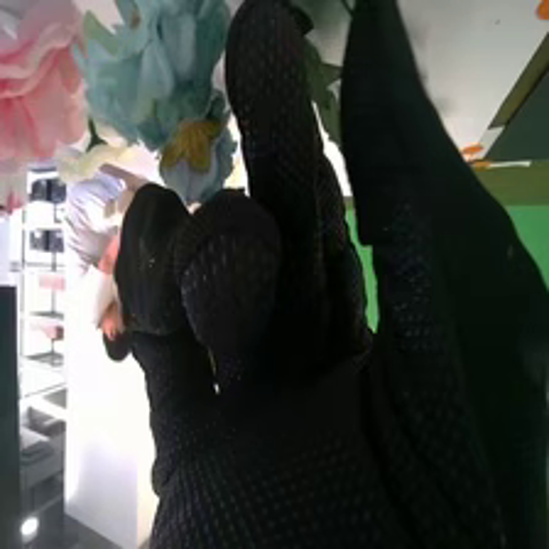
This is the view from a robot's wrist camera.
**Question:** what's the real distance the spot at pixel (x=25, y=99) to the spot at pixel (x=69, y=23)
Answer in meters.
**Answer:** 0.023 m.

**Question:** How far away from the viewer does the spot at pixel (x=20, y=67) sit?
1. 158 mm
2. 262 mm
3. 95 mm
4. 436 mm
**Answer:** 3.

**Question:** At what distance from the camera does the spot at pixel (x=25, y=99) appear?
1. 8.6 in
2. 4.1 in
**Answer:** 2.

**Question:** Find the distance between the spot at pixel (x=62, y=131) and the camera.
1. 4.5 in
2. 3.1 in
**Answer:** 1.

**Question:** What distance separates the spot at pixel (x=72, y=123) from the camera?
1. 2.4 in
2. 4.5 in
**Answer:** 2.

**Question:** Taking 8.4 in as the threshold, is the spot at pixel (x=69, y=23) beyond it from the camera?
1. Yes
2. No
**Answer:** 2.

